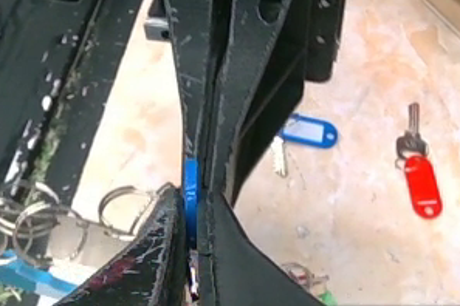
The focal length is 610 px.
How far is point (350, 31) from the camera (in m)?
0.512
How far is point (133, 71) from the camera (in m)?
0.488
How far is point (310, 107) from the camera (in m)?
0.477
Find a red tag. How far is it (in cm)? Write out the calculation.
Location: (425, 195)
Opposite edges: (415, 157), (431, 218)
Size in pixels = √((431 − 415)² + (218 − 157)²) = 63 px
Actual size ≈ 4.7 cm
Distance = focal length × actual size / size in pixels = 610 × 4.7 / 63 = 45.5 cm
